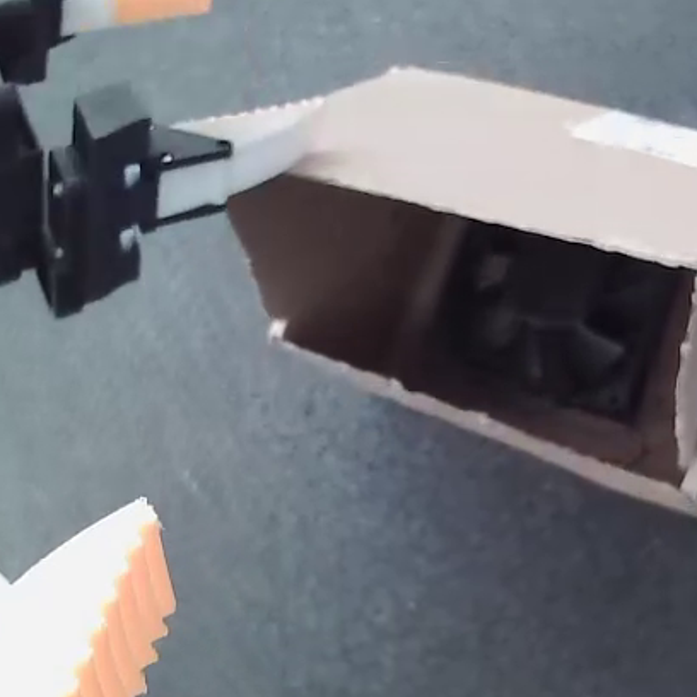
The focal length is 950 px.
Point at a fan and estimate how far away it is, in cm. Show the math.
Location: (562, 316)
Endpoints: (449, 291), (657, 347)
Size in pixels = √((657 − 449)² + (347 − 291)²) = 215 px
Real size ≈ 9.2 cm
Depth = focal length × real size / size in pixels = 950 × 9.2 / 215 = 40.7 cm
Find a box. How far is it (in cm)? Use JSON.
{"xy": [422, 154], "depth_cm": 29.5}
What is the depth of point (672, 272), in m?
0.381
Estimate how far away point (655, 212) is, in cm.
26.0
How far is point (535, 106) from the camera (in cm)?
34.1
